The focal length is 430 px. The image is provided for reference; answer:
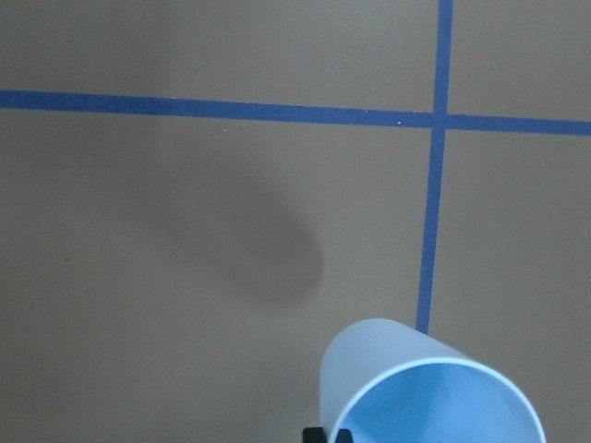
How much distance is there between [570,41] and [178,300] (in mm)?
318

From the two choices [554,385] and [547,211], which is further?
[554,385]

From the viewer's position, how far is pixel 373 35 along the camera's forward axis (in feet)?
0.88

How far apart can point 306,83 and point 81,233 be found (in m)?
0.16

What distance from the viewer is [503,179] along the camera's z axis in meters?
0.30

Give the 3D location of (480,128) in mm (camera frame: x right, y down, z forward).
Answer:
(126, -65, 292)

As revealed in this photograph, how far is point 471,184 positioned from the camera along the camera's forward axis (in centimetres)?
29.7

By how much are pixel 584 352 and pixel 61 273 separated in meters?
0.38

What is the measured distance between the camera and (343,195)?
281 mm

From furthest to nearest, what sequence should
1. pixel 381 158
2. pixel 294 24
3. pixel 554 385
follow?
pixel 554 385, pixel 381 158, pixel 294 24

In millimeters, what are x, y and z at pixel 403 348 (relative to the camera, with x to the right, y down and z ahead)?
(48, 56, 192)

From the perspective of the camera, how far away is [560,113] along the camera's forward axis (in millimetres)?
302

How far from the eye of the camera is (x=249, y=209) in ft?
0.89

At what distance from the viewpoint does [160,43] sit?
24.7 cm

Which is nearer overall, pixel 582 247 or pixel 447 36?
pixel 447 36

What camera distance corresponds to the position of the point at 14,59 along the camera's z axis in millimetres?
234

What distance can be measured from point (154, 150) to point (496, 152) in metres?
0.23

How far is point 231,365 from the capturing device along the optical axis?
0.28 metres

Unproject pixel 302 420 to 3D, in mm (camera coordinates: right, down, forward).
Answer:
(5, 138, 300)

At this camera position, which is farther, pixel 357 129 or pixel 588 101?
pixel 588 101

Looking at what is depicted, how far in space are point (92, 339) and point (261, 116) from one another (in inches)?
6.79

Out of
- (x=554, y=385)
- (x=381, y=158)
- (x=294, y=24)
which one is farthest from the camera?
(x=554, y=385)

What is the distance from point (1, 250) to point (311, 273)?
0.19 metres
